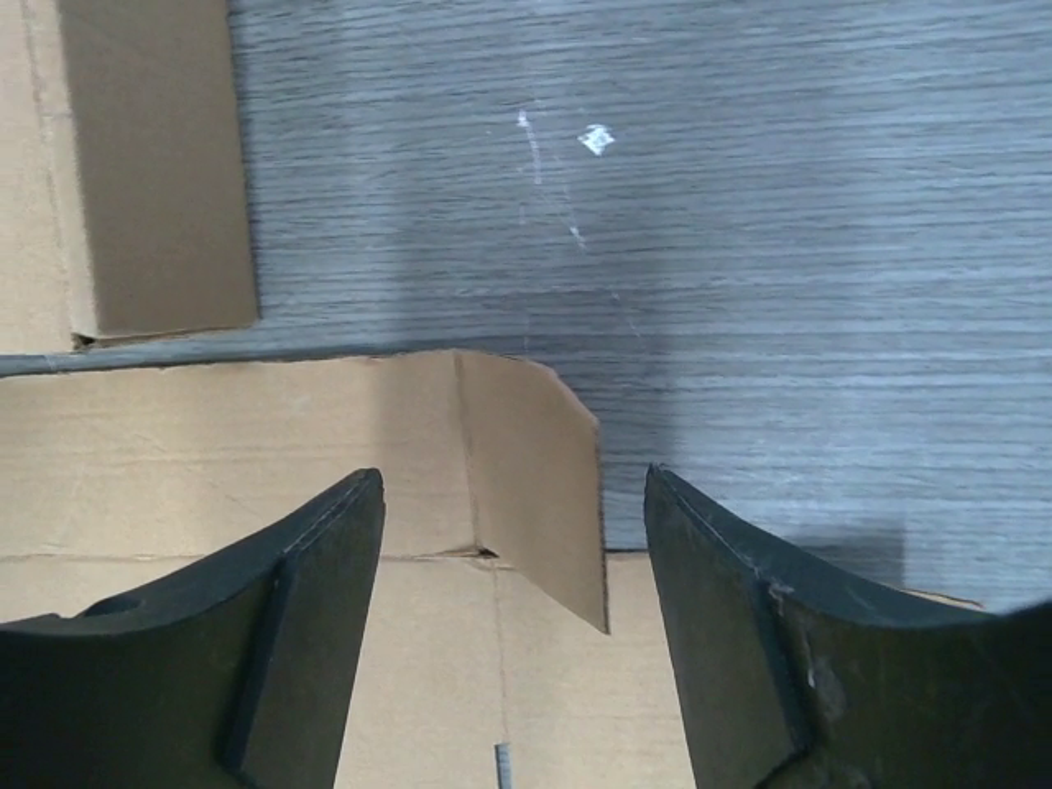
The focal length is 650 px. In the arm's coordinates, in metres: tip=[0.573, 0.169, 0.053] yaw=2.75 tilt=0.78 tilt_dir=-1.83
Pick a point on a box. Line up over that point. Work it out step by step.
Box: at (122, 171)
Spot straight below the gripper: (516, 466)
Gap right in the picture ≈ -0.076 m
Gap up in the picture ≈ 0.067 m
Picture right, in the arm's axes = (cos(yaw), sin(yaw)) = (cos(2.75), sin(2.75)) = (-0.924, 0.382)
Picture up, in the arm's axes = (-sin(yaw), cos(yaw)) = (-0.382, -0.924)
Move = gap right × picture right + gap up × picture up = -0.076 × (-0.924, 0.382) + 0.067 × (-0.382, -0.924) = (0.045, -0.091) m
New position = tip + move = (0.573, 0.169) + (0.045, -0.091) = (0.618, 0.078) m
Length of the move = √(0.045² + (-0.091)²) = 0.102 m
Lined up to begin with (within 0.02 m)? 0.102 ≥ 0.02, so no
